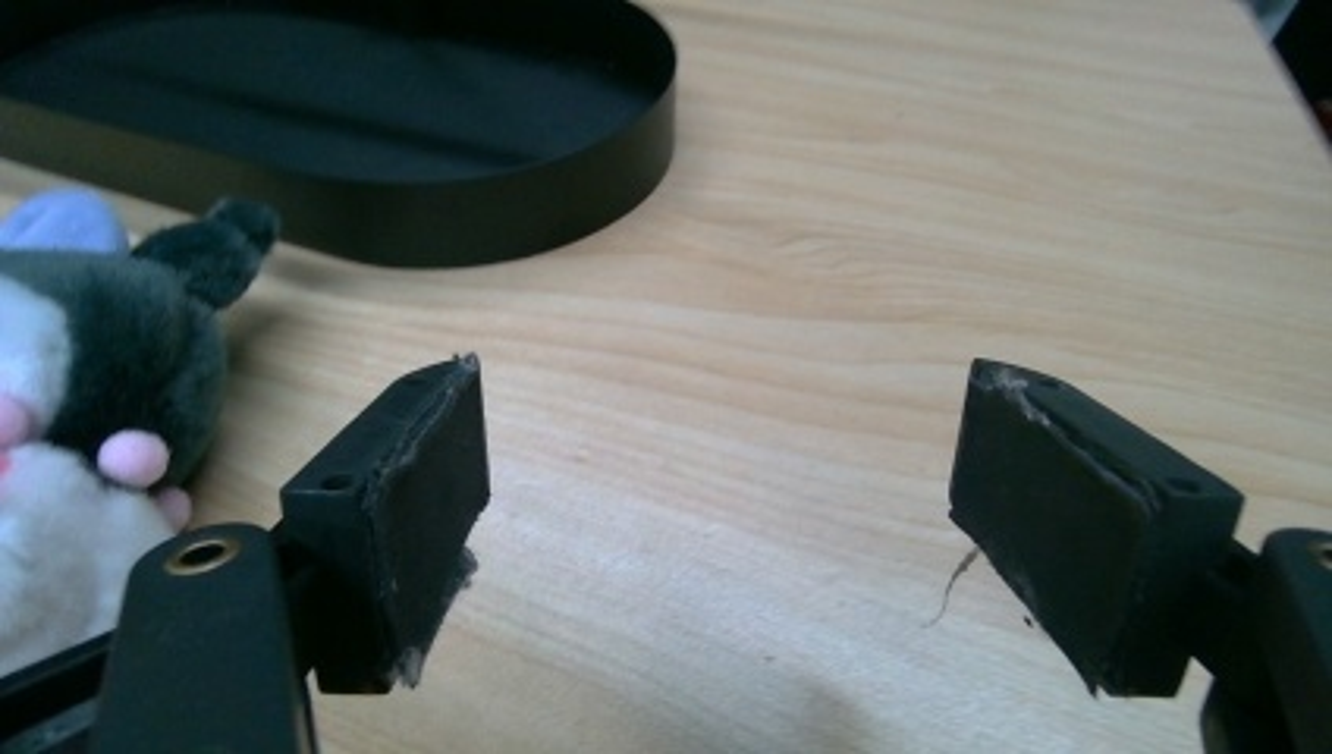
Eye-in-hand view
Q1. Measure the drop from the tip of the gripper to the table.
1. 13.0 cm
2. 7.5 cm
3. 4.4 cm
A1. 3.

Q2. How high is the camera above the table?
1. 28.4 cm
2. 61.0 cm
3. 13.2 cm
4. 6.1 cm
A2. 3.

